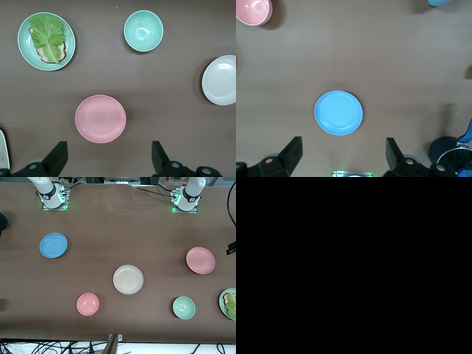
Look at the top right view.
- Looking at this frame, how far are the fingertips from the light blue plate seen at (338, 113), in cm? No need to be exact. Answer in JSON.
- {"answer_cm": 45}
